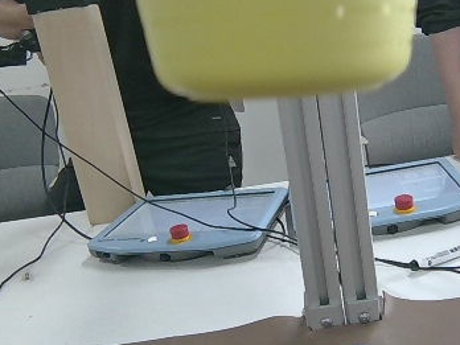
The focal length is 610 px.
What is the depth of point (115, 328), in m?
0.801
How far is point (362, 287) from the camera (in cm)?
52.9
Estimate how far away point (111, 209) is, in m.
1.175
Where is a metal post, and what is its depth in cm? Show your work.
Location: (324, 206)
Opposite edges: (294, 215), (367, 205)
Size in the image = sqrt((367 - 294)^2 + (215 - 205)^2) = 74 px
Physical size ≈ 6.1 cm
Distance from the camera = focal length * physical size / size in the image = 610 * 6.1 / 74 = 50.3 cm
